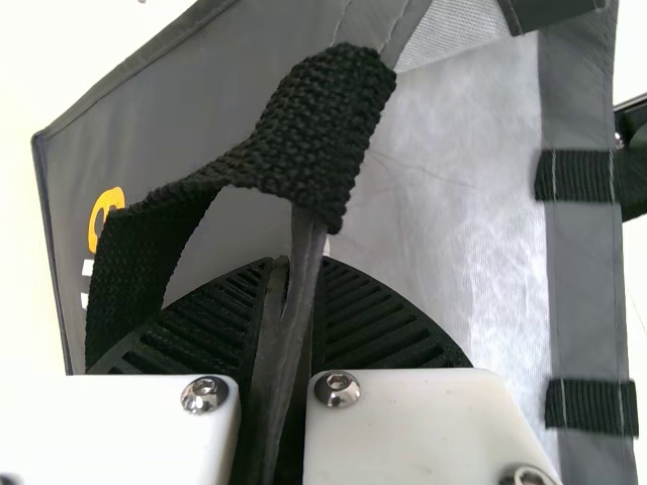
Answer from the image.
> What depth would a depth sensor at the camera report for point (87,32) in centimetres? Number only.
44.4
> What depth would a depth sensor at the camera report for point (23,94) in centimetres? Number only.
41.9
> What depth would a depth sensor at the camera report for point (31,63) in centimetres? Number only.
42.9
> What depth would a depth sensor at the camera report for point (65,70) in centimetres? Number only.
43.9
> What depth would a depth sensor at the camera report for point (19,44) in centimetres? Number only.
42.7
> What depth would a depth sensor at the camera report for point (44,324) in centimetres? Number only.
40.4
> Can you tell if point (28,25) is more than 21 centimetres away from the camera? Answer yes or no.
yes
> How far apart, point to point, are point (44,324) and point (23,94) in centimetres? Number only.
24.5
